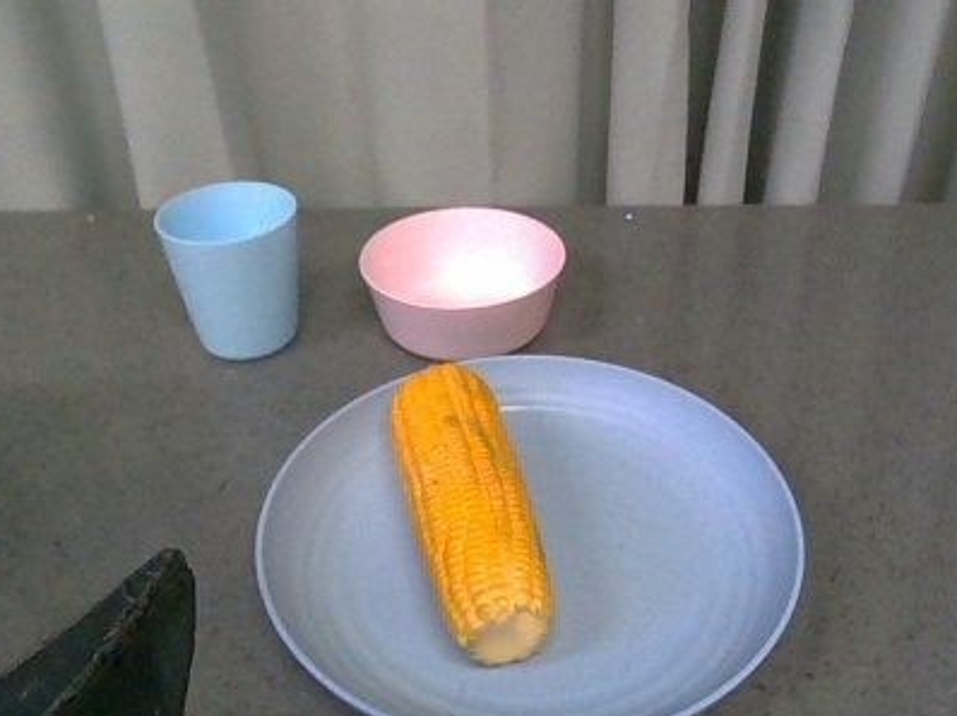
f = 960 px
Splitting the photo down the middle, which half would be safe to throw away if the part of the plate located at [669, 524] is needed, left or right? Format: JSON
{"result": "left"}
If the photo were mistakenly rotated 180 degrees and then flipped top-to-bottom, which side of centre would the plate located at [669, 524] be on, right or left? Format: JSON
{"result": "left"}
